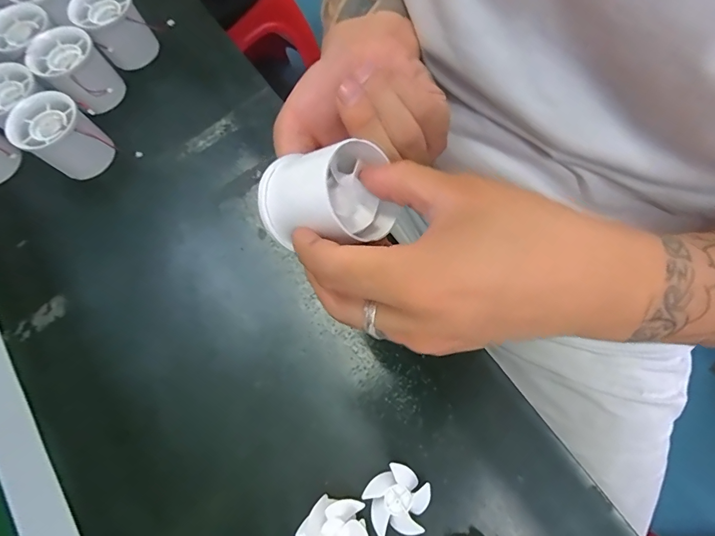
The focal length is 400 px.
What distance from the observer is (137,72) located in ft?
1.432

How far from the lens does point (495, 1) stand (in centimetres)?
20.9

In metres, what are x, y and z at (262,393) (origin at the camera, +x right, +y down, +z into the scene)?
(-0.069, 0.093, 0.309)

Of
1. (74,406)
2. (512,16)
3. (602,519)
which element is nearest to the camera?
(512,16)

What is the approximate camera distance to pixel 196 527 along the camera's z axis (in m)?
0.283

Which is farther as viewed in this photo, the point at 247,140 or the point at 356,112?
the point at 247,140

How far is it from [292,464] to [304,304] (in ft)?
0.381

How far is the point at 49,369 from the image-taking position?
0.335 m

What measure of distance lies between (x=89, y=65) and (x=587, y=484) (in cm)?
52.2

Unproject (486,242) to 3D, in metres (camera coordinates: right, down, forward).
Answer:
(0.050, -0.010, 0.152)

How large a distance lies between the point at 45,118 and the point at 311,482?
0.366m

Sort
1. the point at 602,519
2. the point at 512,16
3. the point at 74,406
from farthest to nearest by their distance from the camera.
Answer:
the point at 74,406 > the point at 602,519 > the point at 512,16

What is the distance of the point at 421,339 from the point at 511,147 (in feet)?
0.606

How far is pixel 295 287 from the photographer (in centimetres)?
33.5

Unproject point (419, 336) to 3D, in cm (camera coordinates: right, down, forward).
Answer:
(2.6, 2.8, 16.5)

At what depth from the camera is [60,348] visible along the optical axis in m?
0.342

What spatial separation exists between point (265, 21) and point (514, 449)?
0.975m

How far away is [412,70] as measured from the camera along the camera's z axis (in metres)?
0.234

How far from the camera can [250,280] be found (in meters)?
0.342

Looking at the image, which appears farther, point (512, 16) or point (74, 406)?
point (74, 406)

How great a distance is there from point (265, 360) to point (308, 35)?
952 mm

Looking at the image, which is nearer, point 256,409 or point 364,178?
point 364,178

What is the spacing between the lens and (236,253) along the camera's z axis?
351 millimetres
